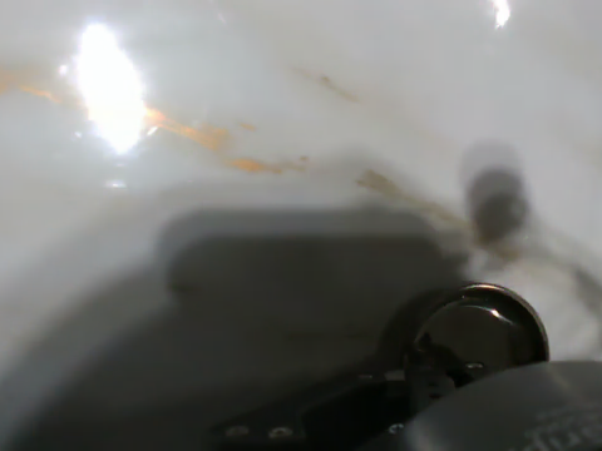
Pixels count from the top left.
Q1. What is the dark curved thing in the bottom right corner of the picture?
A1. It looks like a smooth, dark grey rounded part of the gripper or camera equipment, with faint lettering on it.

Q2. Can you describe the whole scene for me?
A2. The camera looks down at a shiny, pale surface with orange-brown veins and bright reflections of lights. Dark equipment, including a round part with a shiny rim, fills the lower right. A large soft shadow or reflection darkens the lower left and middle of the surface.

Q3. Estimate how far the surface at (142, 268) lies from the point at (482, 337) in the physical scene. In inches, please.
A3. ~4.9 inches

Q4. Estimate the camera's range to the point at (482, 337). In inches, please.
A4. ~8.1 inches

Q5. Is the surface at (89, 105) farther from the camera than the surface at (567, 259)?
A5. No

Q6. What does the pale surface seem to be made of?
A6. Polished marble or marble-look tile

